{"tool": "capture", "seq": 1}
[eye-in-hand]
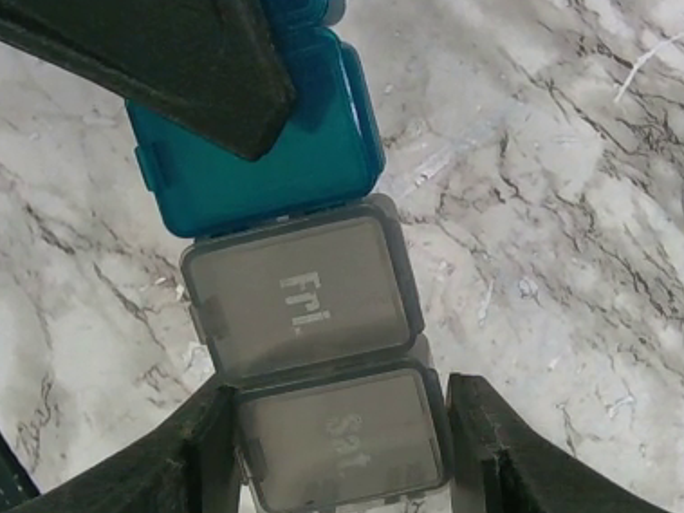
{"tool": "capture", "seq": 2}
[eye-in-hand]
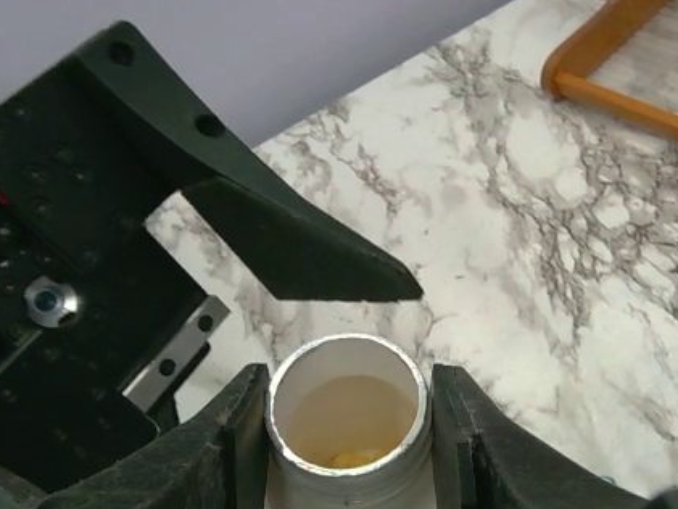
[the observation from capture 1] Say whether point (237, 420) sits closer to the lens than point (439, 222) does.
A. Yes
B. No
A. Yes
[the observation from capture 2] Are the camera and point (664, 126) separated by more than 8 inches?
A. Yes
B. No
A. Yes
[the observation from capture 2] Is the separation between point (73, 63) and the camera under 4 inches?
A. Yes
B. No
B. No
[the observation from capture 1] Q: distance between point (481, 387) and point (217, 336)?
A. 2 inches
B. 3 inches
A. 2 inches
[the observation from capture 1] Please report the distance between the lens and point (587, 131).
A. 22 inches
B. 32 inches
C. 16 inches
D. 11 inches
D. 11 inches
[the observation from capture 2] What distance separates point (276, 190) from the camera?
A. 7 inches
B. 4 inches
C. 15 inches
A. 7 inches
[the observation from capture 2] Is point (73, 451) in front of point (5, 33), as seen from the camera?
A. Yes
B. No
A. Yes
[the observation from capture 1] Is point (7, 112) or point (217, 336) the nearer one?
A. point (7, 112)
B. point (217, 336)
B. point (217, 336)
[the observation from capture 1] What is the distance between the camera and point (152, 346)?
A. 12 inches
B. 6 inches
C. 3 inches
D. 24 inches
A. 12 inches
